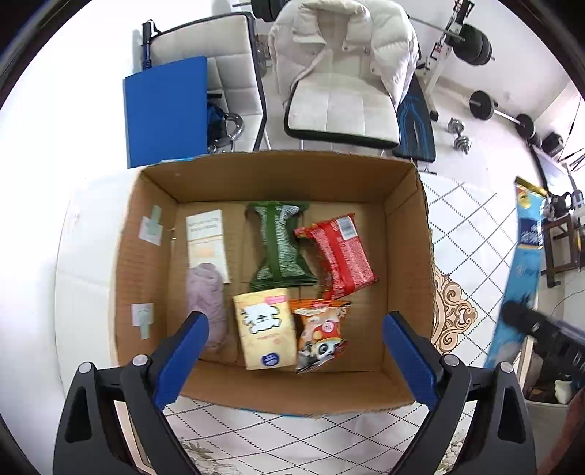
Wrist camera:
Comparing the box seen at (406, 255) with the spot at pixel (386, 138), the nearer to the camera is the box seen at (406, 255).
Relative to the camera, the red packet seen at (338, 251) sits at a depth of 10.5 in.
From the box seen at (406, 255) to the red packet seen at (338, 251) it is 3.3 in.
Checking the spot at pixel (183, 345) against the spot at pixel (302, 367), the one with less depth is the spot at pixel (183, 345).
